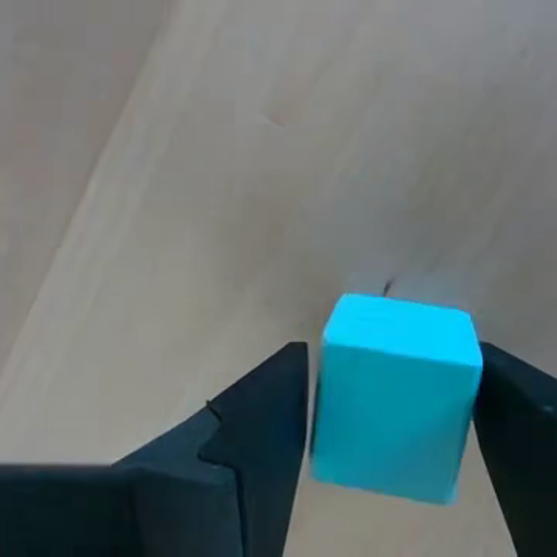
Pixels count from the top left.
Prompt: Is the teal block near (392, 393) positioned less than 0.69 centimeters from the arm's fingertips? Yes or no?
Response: no

